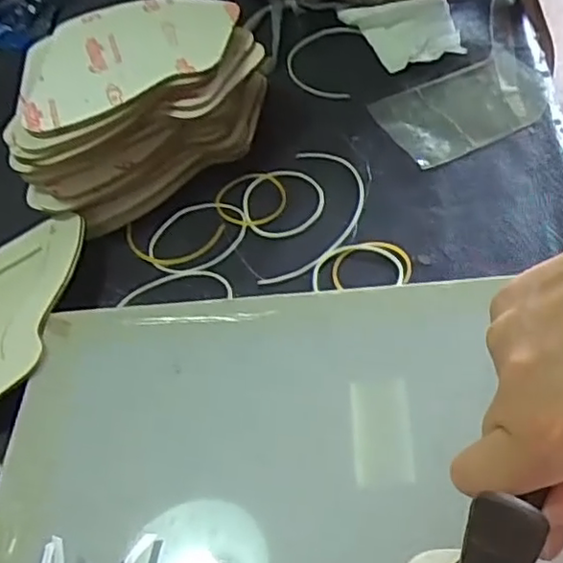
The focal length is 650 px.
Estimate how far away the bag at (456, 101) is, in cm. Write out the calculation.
Edge pixels: (392, 141), (539, 75)
Real size ≈ 10.8 cm
Size in the image = √((539 - 392)² + (141 - 75)²) = 161 px
Depth = focal length × real size / size in the image = 650 × 10.8 / 161 = 43.6 cm
